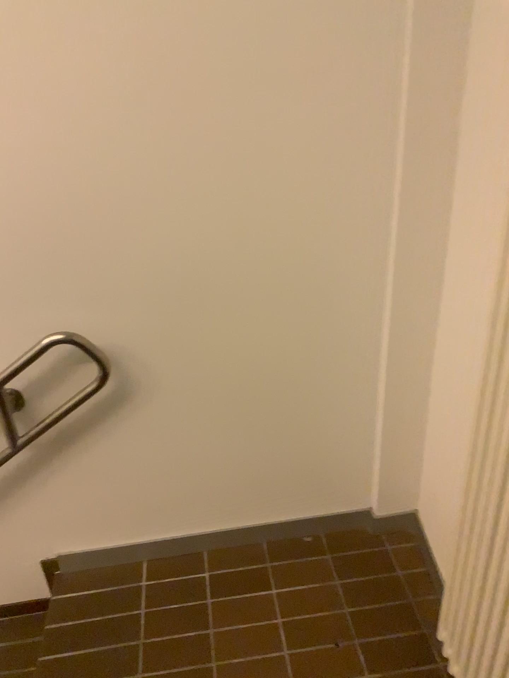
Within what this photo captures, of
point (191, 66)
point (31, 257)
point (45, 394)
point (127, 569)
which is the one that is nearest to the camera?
point (191, 66)

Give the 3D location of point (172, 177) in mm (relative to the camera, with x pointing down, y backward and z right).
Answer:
(-378, -1386, -199)

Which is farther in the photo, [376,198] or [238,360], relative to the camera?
[238,360]

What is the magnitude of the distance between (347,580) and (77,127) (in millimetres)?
1531

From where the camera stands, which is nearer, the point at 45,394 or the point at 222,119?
the point at 222,119

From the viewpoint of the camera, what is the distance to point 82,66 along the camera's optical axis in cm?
125

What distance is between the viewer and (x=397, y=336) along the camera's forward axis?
165 cm

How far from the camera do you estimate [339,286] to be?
1.58m

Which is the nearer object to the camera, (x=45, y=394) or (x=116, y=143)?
(x=116, y=143)

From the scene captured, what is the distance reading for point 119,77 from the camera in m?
1.27

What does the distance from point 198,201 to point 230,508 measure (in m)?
1.04

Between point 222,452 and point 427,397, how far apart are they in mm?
658

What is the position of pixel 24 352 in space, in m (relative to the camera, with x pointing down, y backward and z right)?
(0.06, -1.55, -0.63)

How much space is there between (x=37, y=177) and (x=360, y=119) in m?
0.79

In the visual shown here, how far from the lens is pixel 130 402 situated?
1.66 meters

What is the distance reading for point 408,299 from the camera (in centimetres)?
160

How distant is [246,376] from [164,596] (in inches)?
29.8

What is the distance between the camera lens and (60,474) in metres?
1.75

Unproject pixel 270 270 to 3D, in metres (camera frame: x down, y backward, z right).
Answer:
(-0.17, -1.53, 0.05)

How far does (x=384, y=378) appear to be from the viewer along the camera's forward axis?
172 cm

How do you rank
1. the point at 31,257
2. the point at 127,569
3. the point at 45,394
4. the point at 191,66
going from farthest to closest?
the point at 127,569 > the point at 45,394 > the point at 31,257 > the point at 191,66

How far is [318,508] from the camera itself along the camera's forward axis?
194cm

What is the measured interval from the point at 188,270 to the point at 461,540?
0.94m
